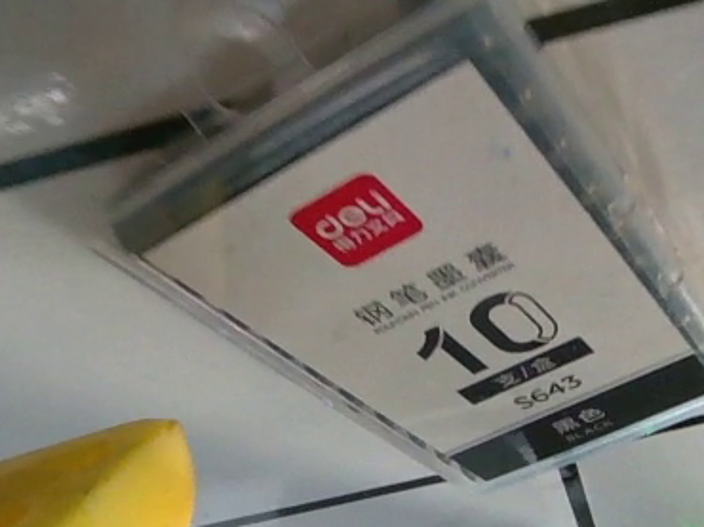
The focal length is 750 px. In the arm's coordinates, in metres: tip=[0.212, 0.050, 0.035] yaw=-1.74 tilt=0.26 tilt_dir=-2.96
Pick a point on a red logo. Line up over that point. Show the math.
Red logo: at (358, 219)
Spot straight below the gripper: (464, 340)
Error right in the image ≈ -0.012 m
Error up in the image ≈ 0.026 m
Image right, in the arm's axes = (cos(yaw), sin(yaw)) = (cos(-1.74), sin(-1.74)) = (-0.168, -0.986)
Image up, in the arm's axes = (-sin(yaw), cos(yaw)) = (0.986, -0.168)
Move = error right × image right + error up × image up = -0.012 × (-0.168, -0.986) + 0.026 × (0.986, -0.168) = (0.028, 0.007) m
Target = tip + move = (0.212, 0.050) + (0.028, 0.007) = (0.240, 0.057) m
Length of the move = √(0.028² + 0.007²) = 0.029 m
Lined up already (within 0.02 m)? 0.029 ≥ 0.02, so no
